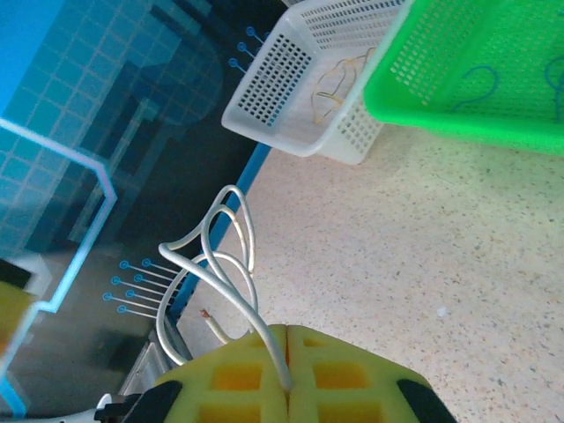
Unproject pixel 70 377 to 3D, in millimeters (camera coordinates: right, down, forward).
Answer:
(-431, 330, 692)

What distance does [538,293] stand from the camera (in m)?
0.280

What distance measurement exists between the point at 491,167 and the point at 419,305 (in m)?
0.159

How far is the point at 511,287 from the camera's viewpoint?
0.296 meters

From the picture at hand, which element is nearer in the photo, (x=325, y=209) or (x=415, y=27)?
(x=415, y=27)

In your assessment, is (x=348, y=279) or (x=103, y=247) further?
(x=103, y=247)

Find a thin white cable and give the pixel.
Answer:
(208, 264)

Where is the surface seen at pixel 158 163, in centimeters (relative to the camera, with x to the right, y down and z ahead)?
(-24.5, -10.1, 67.4)

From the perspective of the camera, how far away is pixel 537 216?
0.303 m

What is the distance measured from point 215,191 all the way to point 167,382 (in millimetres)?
704

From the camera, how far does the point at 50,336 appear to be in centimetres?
65.2

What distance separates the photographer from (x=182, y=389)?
62mm

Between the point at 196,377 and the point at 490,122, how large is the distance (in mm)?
285

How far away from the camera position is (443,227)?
36.4cm

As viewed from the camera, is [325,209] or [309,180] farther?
[309,180]

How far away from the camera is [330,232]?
1.588 ft

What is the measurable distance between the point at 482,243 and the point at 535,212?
0.051m

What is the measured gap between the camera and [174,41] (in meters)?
0.633
